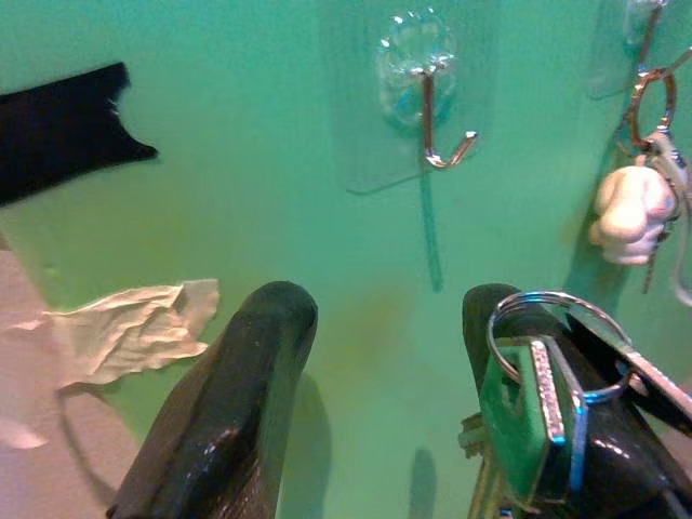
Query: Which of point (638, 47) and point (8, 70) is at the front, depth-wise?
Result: point (8, 70)
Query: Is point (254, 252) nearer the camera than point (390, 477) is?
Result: yep
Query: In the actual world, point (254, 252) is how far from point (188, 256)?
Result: around 1.5 cm
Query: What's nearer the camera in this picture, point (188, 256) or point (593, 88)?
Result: point (188, 256)
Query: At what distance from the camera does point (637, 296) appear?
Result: around 23.6 cm
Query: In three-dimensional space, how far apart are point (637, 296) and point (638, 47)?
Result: around 13.9 cm
